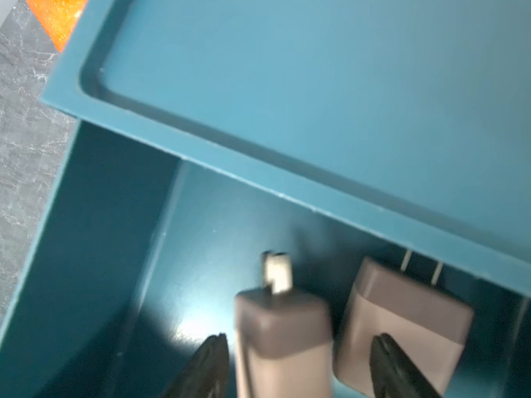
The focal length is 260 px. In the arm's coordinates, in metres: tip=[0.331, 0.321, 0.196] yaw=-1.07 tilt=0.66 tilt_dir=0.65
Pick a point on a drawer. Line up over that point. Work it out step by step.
Drawer: pixel (156, 232)
Where the gripper would land: (300, 347)
Gap right in the picture ≈ -0.079 m
Gap up in the picture ≈ 0.041 m
Picture right, in the arm's axes = (cos(yaw), sin(yaw)) = (cos(-1.07), sin(-1.07)) = (0.480, -0.877)
Picture up, in the arm's axes = (-sin(yaw), cos(yaw)) = (0.877, 0.480)
Move = gap right · picture right + gap up · picture up = -0.079 · (0.480, -0.877) + 0.041 · (0.877, 0.480) = (-0.002, 0.089) m
New position = tip + move = (0.331, 0.321) + (-0.002, 0.089) = (0.329, 0.410) m
Length of the move = √((-0.002)² + 0.089²) = 0.089 m
Lined up to begin with (within 0.02 m)? 0.089 ≥ 0.02, so no
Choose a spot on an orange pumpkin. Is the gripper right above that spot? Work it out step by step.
Orange pumpkin: pixel (55, 0)
Where the gripper would land: (300, 347)
Gap right in the picture ≈ -0.209 m
Gap up in the picture ≈ 0.220 m
Picture right, in the arm's axes = (cos(yaw), sin(yaw)) = (cos(-1.07), sin(-1.07)) = (0.480, -0.877)
Picture up, in the arm's axes = (-sin(yaw), cos(yaw)) = (0.877, 0.480)
Move = gap right · picture right + gap up · picture up = -0.209 · (0.480, -0.877) + 0.220 · (0.877, 0.480) = (0.093, 0.289) m
New position = tip + move = (0.331, 0.321) + (0.093, 0.289) = (0.424, 0.610) m
Length of the move = √(0.093² + 0.289²) = 0.304 m
Lined up (within 0.02 m)? 0.304 ≥ 0.02, so no
